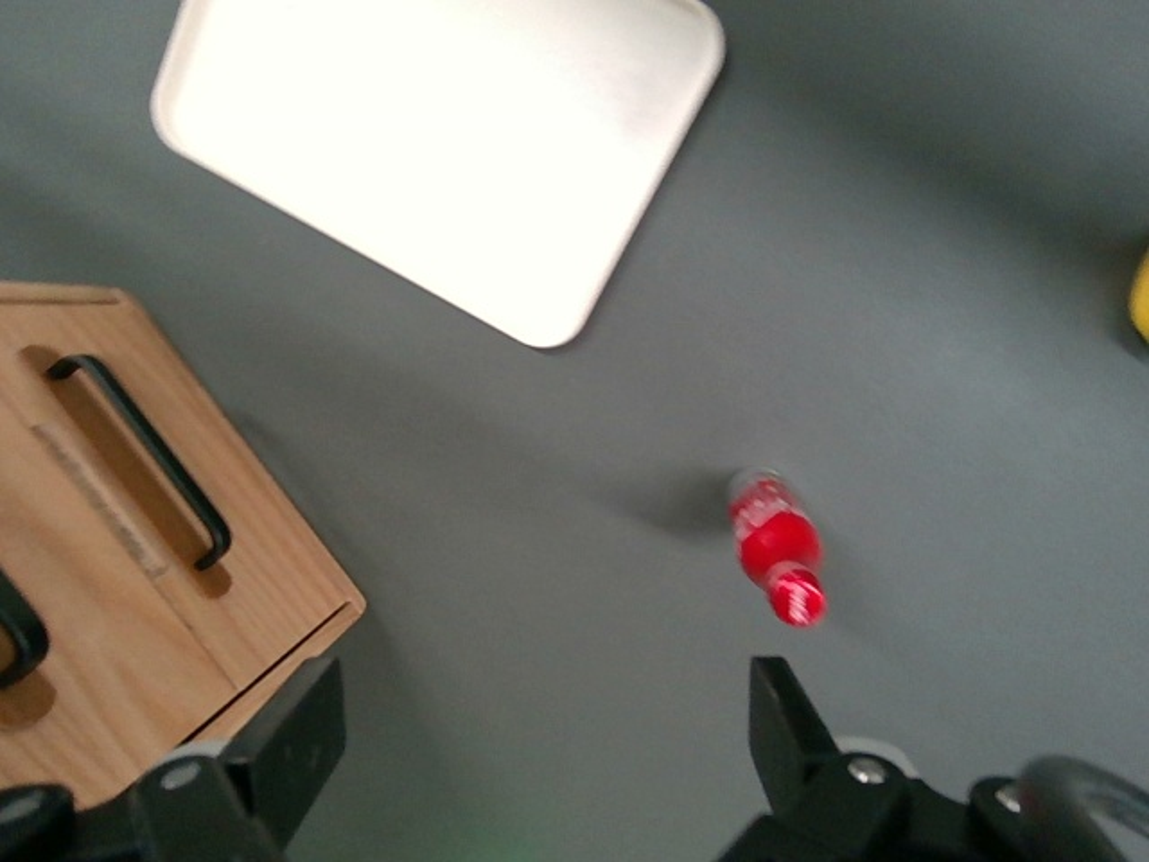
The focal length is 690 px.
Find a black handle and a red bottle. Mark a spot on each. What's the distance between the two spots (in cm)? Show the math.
Black handle: pixel (74, 363), depth ~ 45.7 cm
Red bottle: pixel (776, 534), depth ~ 42.2 cm
Offset in the image plane ~ 47.0 cm
Depth offset = 45.7 - 42.2 = 3.5 cm
Straight-line distance = sqrt(offset in the image plane**2 + depth offset**2) = sqrt(47.0**2 + 3.5**2) = 47.1 cm
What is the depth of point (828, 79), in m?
0.481
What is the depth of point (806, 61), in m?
0.480
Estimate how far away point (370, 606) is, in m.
0.610
